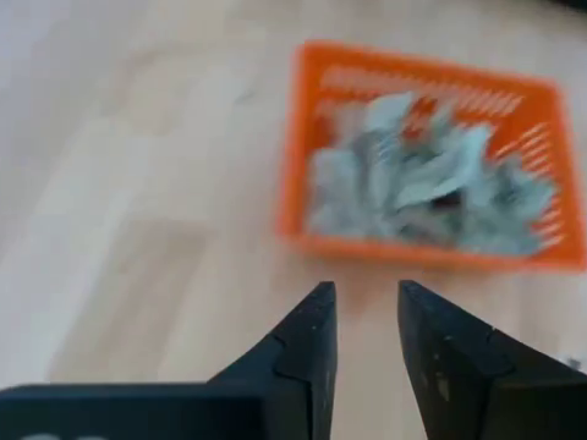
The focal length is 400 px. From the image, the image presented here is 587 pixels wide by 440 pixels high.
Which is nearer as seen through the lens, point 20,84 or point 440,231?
point 440,231

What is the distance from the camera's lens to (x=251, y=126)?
24.9 cm

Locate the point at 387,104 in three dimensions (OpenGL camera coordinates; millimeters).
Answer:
(50, 61, -205)

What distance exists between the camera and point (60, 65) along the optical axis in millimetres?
252

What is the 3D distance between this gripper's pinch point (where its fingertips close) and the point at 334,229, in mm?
103

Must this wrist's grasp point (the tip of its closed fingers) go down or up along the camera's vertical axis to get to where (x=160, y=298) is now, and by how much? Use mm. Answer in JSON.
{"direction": "down", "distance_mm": 20}

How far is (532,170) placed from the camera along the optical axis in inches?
8.22

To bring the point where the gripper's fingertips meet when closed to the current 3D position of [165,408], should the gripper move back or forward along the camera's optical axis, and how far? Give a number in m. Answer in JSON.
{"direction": "back", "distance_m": 0.072}

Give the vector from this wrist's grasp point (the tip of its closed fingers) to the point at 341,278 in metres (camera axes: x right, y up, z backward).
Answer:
(0.008, -0.012, -0.111)

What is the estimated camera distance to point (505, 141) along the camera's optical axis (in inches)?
9.10

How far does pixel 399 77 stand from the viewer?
0.21m

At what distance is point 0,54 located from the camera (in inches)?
9.87

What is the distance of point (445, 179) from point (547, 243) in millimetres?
62

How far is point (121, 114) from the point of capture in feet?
0.80

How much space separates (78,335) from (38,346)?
0.02 metres

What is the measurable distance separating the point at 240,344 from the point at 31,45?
221mm

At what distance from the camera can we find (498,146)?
0.776ft

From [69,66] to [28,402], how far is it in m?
0.27

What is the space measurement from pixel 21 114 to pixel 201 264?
5.38 inches

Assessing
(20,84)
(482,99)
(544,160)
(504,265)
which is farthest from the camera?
(20,84)

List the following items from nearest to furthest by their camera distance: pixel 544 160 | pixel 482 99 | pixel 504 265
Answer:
pixel 504 265, pixel 544 160, pixel 482 99

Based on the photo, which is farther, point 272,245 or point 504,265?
point 272,245

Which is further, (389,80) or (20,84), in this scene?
(20,84)

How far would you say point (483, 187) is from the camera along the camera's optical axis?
0.22 meters

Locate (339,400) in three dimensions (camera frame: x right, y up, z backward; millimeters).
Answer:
(23, -91, -196)

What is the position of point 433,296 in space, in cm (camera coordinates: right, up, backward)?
(3.4, -1.8, -9.2)

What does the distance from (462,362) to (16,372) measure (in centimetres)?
20.5
